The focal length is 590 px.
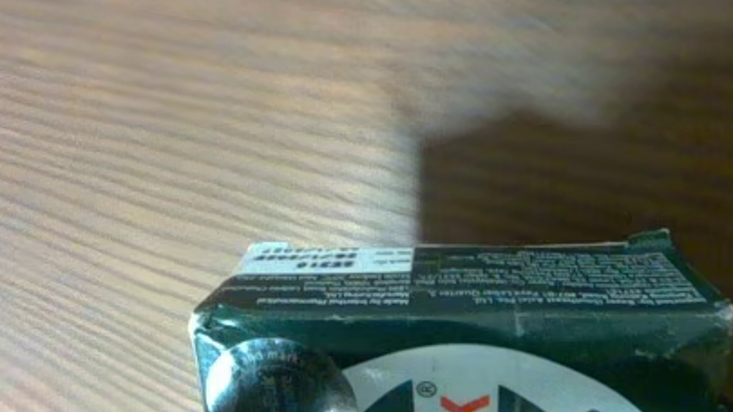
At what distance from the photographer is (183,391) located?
157 millimetres

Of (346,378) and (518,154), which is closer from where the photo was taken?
(346,378)

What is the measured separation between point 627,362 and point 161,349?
12.7cm

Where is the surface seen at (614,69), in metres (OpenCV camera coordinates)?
(0.038, -0.021, 0.087)

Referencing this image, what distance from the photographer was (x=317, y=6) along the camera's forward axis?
0.378 feet

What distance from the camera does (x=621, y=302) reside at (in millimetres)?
65

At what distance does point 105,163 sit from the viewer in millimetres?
157

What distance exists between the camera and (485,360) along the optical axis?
0.216 feet

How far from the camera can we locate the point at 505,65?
9.6 centimetres

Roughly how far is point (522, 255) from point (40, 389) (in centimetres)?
17.4

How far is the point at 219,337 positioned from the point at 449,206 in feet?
0.166

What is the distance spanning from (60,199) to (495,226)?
125mm

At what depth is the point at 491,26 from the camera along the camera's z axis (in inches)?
3.81

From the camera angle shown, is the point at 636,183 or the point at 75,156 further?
the point at 75,156

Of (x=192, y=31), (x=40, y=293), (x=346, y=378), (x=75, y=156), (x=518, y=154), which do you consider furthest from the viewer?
(x=40, y=293)

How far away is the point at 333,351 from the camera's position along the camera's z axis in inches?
2.68

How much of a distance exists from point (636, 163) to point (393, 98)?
0.147ft

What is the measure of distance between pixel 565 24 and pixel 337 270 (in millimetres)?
52

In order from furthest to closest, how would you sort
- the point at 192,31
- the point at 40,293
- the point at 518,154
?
the point at 40,293 → the point at 192,31 → the point at 518,154

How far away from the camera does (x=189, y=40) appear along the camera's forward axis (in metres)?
0.135

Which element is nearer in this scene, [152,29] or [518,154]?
[518,154]

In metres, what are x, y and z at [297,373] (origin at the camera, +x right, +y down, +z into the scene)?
(-0.008, 0.019, 0.070)

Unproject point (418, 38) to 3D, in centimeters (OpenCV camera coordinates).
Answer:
(1.0, -3.0, 10.4)
